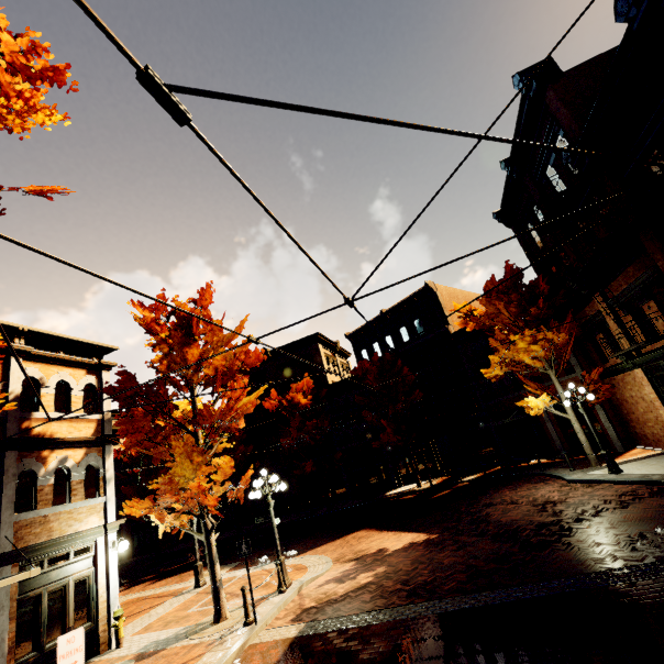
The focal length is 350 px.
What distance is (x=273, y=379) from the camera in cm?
3500

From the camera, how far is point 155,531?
30.3 m

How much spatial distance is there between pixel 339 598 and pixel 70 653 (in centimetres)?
655

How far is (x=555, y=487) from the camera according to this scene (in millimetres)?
15214

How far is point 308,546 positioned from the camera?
1742 centimetres

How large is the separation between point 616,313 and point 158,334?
18.4 meters

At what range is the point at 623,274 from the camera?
44.6ft

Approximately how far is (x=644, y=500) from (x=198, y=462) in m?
13.4

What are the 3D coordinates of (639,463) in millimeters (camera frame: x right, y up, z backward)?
(12553, -5344, -14519)

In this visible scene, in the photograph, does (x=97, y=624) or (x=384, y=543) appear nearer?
(x=97, y=624)

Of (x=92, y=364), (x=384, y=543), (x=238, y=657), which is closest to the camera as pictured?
(x=238, y=657)

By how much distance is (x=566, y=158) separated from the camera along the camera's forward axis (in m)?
12.7

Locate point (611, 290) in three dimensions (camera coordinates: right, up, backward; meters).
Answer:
(11.79, 1.77, -14.83)

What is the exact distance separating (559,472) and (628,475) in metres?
4.25

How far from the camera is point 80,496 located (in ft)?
37.2

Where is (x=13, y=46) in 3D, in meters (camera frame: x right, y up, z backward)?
(-5.68, 5.10, -6.16)

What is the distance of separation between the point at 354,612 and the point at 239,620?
141 inches

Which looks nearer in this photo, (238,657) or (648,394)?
(238,657)

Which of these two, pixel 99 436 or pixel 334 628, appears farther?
pixel 99 436

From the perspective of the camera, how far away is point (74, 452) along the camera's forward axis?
11598 millimetres

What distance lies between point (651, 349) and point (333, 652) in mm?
15163

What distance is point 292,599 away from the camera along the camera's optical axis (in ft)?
35.4

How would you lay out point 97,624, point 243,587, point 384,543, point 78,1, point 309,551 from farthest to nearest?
point 309,551, point 384,543, point 97,624, point 243,587, point 78,1
